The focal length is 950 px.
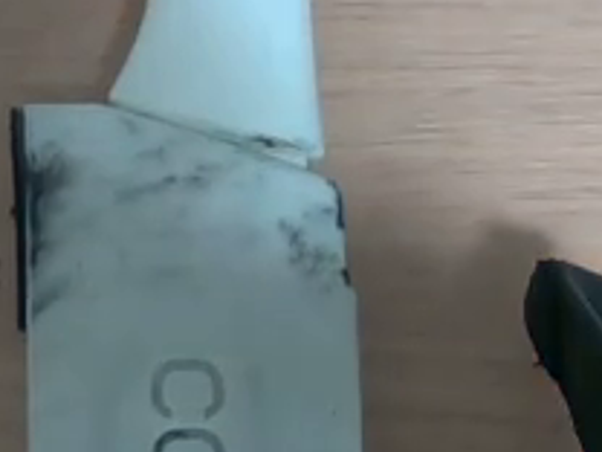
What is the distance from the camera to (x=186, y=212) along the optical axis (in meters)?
0.12

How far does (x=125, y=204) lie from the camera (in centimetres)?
11.5

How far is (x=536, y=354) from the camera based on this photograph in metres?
0.13

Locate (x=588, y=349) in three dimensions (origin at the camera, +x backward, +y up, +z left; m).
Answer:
(-0.115, -0.014, -0.032)

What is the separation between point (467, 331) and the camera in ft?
0.44

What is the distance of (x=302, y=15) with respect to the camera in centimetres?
13.2

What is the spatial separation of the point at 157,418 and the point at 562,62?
0.08 m

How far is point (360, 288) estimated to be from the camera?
132 millimetres

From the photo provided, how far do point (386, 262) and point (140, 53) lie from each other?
0.04m

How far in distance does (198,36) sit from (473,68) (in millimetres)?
43

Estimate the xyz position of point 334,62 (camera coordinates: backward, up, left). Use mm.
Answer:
(-143, 23, -4)

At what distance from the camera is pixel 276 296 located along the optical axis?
11.5 cm

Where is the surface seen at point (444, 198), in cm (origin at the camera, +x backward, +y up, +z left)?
(-14.0, 0.4, -1.9)

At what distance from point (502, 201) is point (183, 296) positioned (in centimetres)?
5.2

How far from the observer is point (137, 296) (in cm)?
11.1

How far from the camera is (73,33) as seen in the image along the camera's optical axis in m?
0.14

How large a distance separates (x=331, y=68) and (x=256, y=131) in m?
0.02
